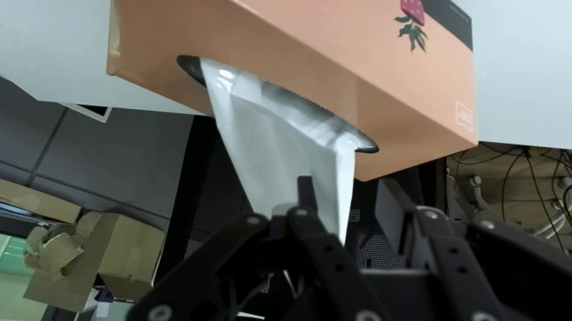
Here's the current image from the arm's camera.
(1) Please estimate how far the peach-coloured tissue box at <401, 89> lies from the white tissue at <268, 147>.
Options: 5.6 centimeters | 3.6 centimeters | 8.8 centimeters
Solution: 8.8 centimeters
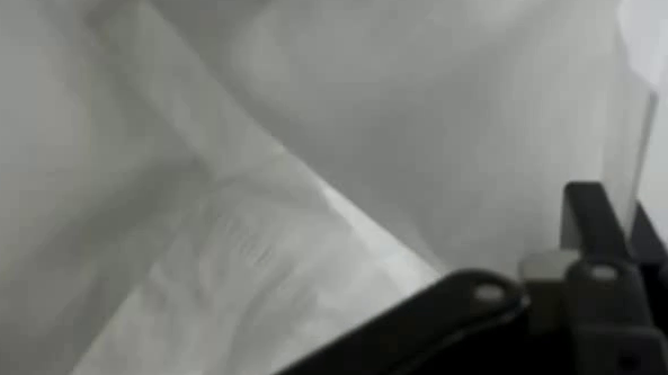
(2) Please estimate how far the spot at pixel <195, 360> lies from the tissue at <429, 67>.
Options: 15.5 centimeters | 8.9 centimeters | 5.2 centimeters
Solution: 8.9 centimeters
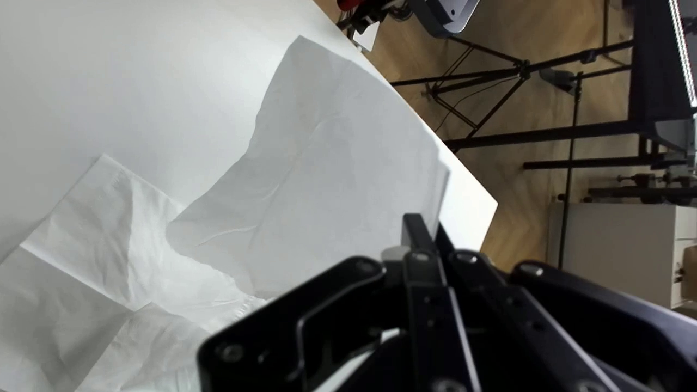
(3) Please estimate how far the spot at pixel <659, 230> lies from the spot at pixel <163, 227>.
Options: 227.9 centimeters | 90.4 centimeters | 143.5 centimeters
Solution: 227.9 centimeters
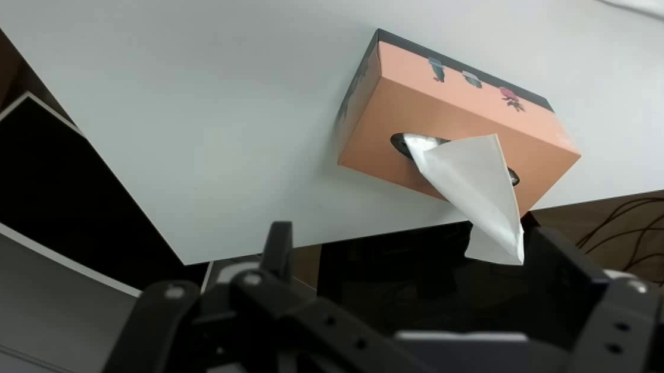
(4) Please estimate how far the box at <375, 129> lies from the tissue at <470, 178>.
Options: 5.0 centimeters | 10.7 centimeters
Solution: 10.7 centimeters
